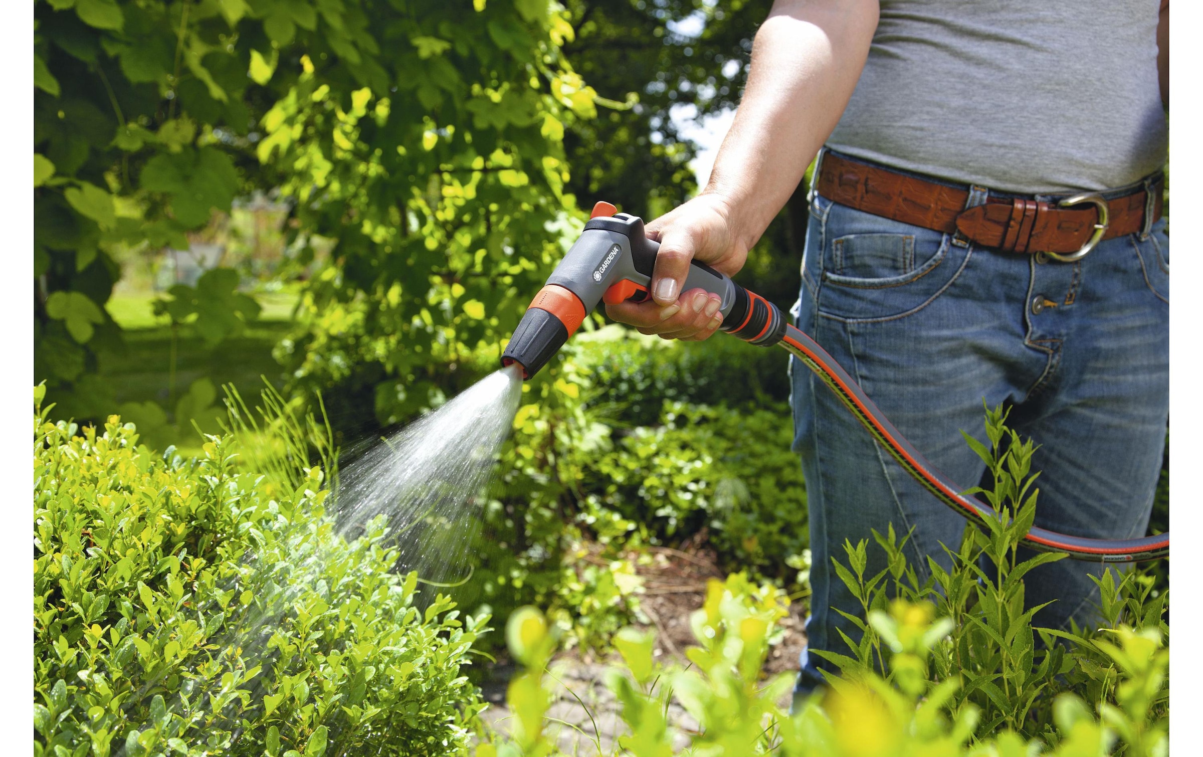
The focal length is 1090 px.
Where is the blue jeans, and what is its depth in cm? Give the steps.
Pixel: (942, 380)
Endpoints: (805, 467), (1166, 316)
Size in pixels = sqrt((1166 - 805)^2 + (467 - 316)^2) = 391 px
Real size: about 43.1 cm
Distance from the camera = focal length * real size / size in pixels = 1090 * 43.1 / 391 = 120.2 cm
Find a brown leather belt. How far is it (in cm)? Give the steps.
Pixel: (993, 214)
Endpoints: (817, 188), (1144, 229)
Size in pixels = sqrt((1144 - 817)^2 + (229 - 188)^2) = 330 px
Real size: about 35.1 cm
Distance from the camera = focal length * real size / size in pixels = 1090 * 35.1 / 330 = 115.9 cm
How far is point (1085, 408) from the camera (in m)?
1.214
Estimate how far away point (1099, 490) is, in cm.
123.1
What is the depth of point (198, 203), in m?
1.590
